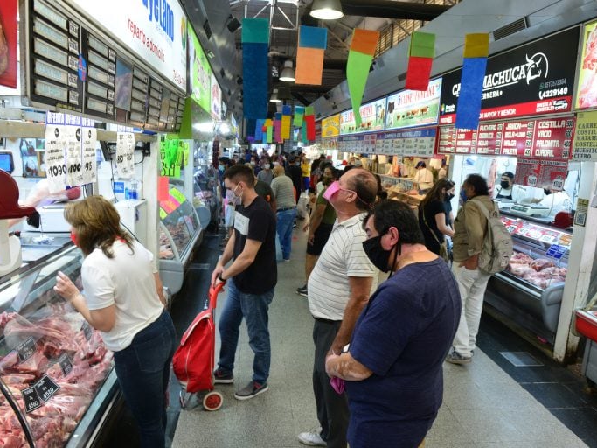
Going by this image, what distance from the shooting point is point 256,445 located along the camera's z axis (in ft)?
10.4

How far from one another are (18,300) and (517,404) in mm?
3889

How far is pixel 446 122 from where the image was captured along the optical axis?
8.23m

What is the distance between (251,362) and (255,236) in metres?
1.57

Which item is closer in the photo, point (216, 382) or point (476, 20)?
point (216, 382)

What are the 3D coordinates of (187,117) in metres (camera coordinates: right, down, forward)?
(-1.60, -1.53, 6.51)

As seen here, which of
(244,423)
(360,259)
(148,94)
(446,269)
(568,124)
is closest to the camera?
(446,269)

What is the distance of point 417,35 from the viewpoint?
225 inches

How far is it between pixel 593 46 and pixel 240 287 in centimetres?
446

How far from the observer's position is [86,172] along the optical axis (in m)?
2.64

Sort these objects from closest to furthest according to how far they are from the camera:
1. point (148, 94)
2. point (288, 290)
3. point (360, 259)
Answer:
point (360, 259), point (148, 94), point (288, 290)

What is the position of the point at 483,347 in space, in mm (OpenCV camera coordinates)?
(2101, 1402, 5104)

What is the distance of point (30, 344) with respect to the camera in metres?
2.63

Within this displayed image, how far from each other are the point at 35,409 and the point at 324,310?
1.65m

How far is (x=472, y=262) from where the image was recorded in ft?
14.8

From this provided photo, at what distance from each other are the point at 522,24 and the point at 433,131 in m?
3.34

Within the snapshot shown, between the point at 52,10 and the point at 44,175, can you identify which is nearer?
the point at 52,10

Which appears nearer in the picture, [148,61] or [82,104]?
[82,104]

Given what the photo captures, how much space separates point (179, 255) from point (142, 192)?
1.27 m

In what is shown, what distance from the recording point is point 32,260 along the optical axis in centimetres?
288

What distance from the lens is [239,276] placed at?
351cm

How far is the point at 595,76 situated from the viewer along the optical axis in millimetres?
4712

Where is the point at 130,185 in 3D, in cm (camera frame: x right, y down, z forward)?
(-180, -42, 483)
